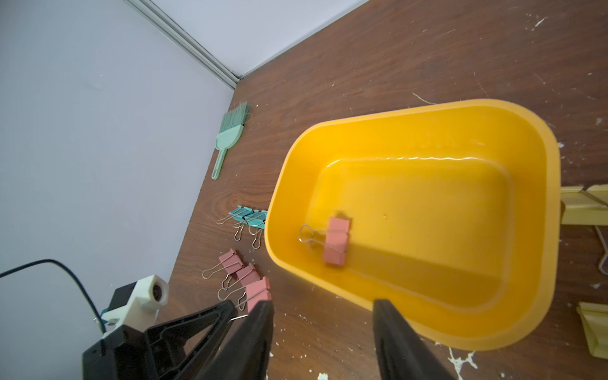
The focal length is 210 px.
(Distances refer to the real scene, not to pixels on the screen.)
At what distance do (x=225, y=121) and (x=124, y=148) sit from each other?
0.247 m

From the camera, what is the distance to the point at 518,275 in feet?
0.520

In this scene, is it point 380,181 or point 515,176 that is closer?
point 515,176

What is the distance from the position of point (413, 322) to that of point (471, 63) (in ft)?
0.909

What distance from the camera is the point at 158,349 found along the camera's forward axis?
0.642 feet

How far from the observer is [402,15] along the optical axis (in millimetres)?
348

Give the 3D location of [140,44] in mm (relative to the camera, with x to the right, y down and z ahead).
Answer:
(-432, -345, 534)

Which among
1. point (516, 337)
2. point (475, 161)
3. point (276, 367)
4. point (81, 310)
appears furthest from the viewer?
point (81, 310)

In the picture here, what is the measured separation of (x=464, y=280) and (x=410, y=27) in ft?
1.125

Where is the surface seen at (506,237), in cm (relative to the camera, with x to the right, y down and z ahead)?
(16.2, 3.6, 17.7)

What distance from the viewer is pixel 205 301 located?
391 millimetres

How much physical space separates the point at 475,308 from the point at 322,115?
321 millimetres

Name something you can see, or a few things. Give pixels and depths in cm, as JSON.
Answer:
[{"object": "yellow plastic storage box", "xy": [411, 137], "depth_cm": 22.1}]

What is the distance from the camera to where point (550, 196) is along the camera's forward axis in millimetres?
124

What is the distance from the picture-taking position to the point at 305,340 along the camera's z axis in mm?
253

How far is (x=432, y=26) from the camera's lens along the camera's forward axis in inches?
12.04

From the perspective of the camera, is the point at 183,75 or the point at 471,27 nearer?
the point at 471,27
